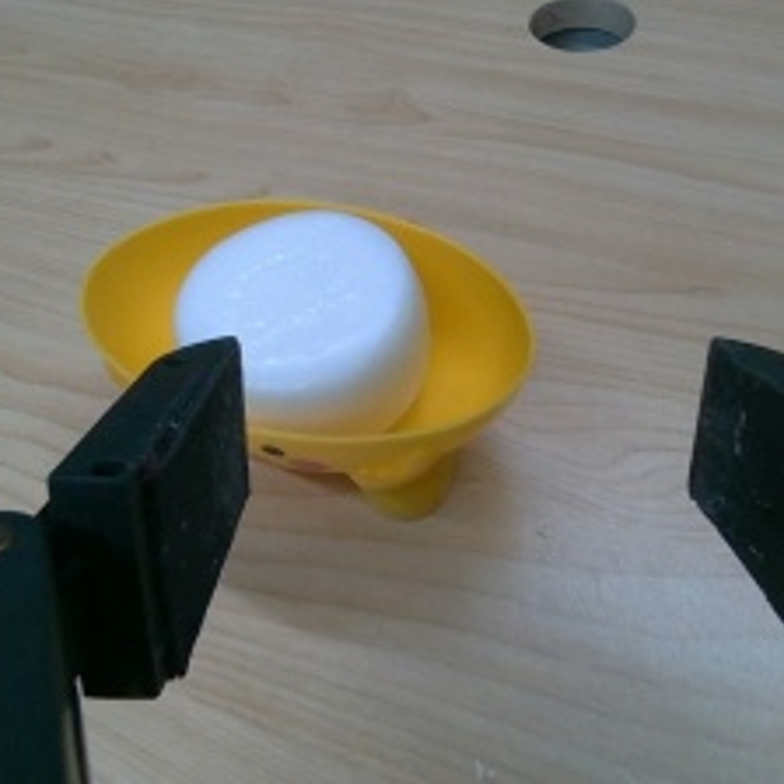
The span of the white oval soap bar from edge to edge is 6.3 cm.
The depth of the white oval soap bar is 19.4 cm.
